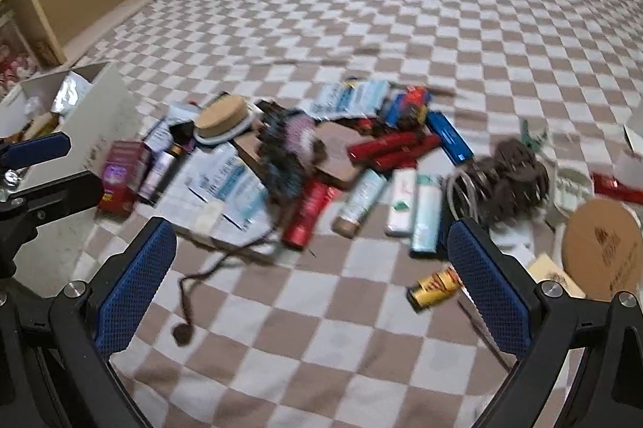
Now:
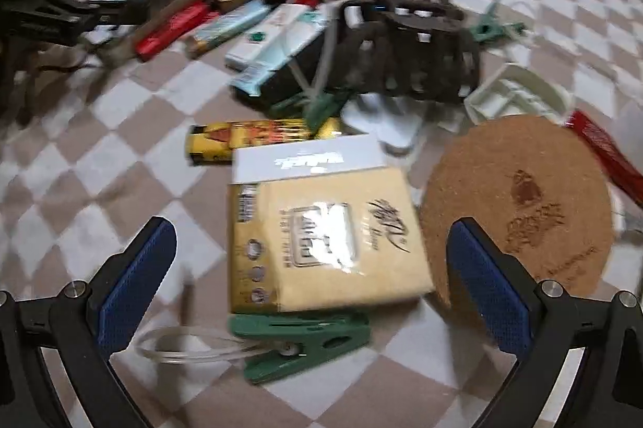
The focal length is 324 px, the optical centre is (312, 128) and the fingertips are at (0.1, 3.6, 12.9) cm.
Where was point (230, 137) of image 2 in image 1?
[443, 283]
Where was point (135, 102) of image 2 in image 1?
[327, 288]
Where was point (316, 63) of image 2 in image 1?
[460, 215]
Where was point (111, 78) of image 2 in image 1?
[275, 273]
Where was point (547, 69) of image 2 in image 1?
[566, 154]
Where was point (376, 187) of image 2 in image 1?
[544, 269]
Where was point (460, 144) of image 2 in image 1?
[568, 231]
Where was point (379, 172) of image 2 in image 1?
[538, 262]
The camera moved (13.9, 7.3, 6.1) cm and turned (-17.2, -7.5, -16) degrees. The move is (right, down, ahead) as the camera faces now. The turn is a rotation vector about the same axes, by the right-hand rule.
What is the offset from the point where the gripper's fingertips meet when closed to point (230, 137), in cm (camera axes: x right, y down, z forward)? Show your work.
In image 1: (443, 283)
Lens distortion: too large to triangulate
Depth by eye ≈ 16.0 cm
Right of the camera ≈ -4.2 cm
Down from the camera ≈ 0.5 cm
From the fingertips = (right, down, depth) - fingertips = (-4.2, 0.5, 16.0) - (0.1, 3.6, 12.9) = (-4.3, -3.1, 3.1) cm
If I closed now, would that point be between the fingertips? no
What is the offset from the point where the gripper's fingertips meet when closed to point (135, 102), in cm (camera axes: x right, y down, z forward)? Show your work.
In image 1: (327, 288)
Lens distortion: too large to triangulate
Depth by eye ≈ 19.5 cm
Right of the camera ≈ -12.0 cm
Down from the camera ≈ -1.7 cm
From the fingertips = (right, down, depth) - fingertips = (-12.0, -1.7, 19.5) - (0.1, 3.6, 12.9) = (-12.1, -5.3, 6.6) cm
If I closed now, would that point be between the fingertips? no
